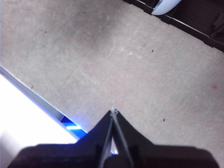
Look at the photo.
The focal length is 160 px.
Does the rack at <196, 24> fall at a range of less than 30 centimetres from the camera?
No.
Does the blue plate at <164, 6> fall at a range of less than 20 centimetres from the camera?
No.
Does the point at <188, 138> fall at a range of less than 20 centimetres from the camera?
No.
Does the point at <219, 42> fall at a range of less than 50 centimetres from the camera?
Yes.
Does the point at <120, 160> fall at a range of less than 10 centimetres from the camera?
Yes.
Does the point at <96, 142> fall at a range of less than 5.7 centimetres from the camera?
No.
